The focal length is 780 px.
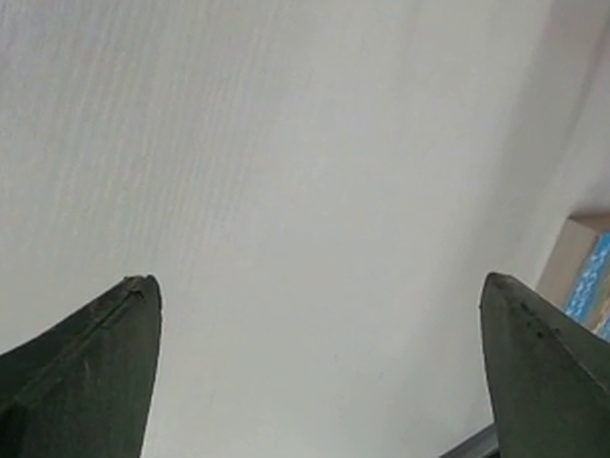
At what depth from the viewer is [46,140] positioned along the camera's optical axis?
0.193 meters

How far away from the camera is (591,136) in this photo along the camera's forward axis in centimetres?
51.1

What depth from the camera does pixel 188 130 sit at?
229mm

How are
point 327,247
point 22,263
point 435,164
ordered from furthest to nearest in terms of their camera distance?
point 435,164
point 327,247
point 22,263

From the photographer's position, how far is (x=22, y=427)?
84 millimetres

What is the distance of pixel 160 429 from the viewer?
0.935 feet

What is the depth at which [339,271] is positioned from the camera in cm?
33.5

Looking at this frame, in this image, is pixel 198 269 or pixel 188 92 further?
pixel 198 269

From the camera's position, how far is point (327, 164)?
0.292 meters

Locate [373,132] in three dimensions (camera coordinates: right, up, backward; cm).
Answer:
(2.7, 3.8, -30.6)

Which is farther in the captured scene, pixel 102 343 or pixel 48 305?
pixel 48 305

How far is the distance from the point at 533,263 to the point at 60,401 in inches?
18.68

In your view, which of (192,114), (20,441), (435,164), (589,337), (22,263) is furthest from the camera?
(435,164)

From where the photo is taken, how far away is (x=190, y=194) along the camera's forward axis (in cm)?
24.2

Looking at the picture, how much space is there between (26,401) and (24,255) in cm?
12.5

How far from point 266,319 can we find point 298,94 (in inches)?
3.67

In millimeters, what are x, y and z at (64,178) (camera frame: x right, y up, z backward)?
(-62, 13, -203)

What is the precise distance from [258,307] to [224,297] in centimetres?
2.2

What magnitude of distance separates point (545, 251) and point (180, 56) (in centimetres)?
38.9

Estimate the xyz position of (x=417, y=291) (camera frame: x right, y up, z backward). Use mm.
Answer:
(58, -32, -404)

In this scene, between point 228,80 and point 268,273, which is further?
point 268,273

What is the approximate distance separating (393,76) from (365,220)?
2.54 inches

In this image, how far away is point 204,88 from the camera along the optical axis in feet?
0.742
